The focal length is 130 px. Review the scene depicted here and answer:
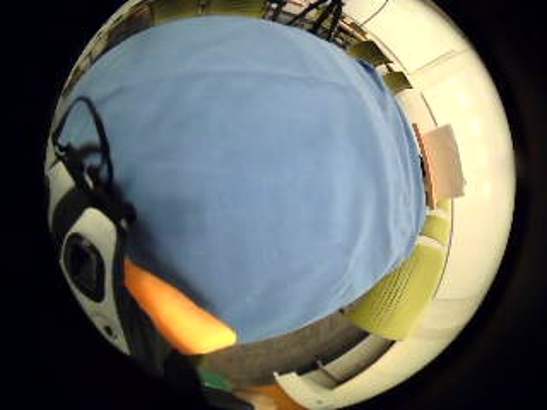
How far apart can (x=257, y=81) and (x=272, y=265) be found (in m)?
0.143

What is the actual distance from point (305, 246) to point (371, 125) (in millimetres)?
182

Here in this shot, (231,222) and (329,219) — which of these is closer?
(231,222)

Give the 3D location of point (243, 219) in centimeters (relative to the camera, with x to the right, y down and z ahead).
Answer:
(-2.1, 1.4, 7.9)

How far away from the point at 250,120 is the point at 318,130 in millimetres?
59

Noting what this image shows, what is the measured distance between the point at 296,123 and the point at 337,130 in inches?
1.81

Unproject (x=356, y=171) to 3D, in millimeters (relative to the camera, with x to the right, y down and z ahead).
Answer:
(81, -26, 118)

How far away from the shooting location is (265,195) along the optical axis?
3.37 inches

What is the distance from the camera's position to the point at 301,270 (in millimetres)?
92

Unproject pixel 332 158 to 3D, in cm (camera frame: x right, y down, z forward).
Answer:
(4.9, -3.5, 10.7)

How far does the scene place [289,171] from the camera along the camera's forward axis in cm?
9.2

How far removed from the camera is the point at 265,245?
0.083 meters

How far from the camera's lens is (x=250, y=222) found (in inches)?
3.16

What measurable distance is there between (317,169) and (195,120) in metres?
0.097

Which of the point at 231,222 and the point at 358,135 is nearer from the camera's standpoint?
the point at 231,222

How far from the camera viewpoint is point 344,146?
114 mm

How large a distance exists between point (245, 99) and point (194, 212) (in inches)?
3.38

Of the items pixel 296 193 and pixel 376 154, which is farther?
pixel 376 154

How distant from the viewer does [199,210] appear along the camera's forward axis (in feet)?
0.224

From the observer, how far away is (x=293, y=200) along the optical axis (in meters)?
0.093

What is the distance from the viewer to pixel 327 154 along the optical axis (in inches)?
4.13
